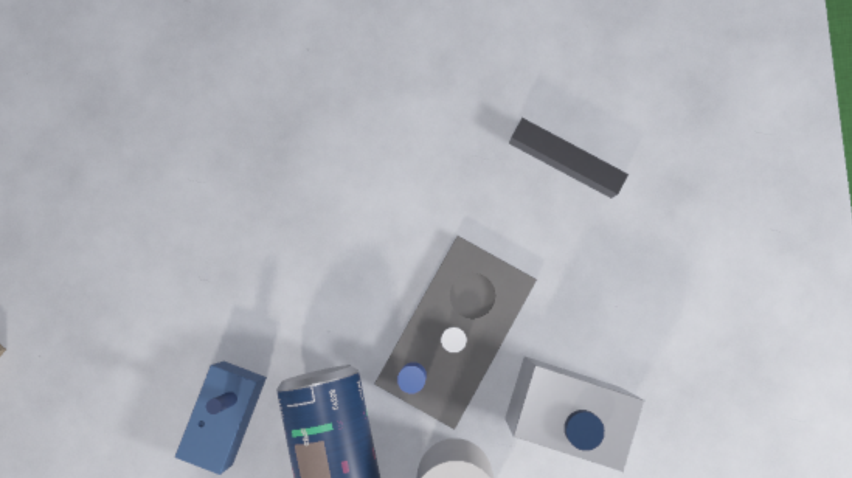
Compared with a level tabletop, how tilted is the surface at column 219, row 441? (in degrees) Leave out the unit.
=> 0
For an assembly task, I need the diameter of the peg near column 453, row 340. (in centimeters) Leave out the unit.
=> 1.6
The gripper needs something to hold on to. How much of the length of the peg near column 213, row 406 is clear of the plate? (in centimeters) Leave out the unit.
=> 2.8
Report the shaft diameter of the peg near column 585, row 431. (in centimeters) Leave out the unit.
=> 2.2
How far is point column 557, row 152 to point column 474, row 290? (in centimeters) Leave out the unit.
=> 11.0
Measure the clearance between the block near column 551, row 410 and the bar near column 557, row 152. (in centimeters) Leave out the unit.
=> 12.3
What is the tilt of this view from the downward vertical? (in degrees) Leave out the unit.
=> 6
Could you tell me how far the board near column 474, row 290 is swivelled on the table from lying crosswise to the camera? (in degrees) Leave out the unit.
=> 61
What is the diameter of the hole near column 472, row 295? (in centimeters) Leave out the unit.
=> 3.1
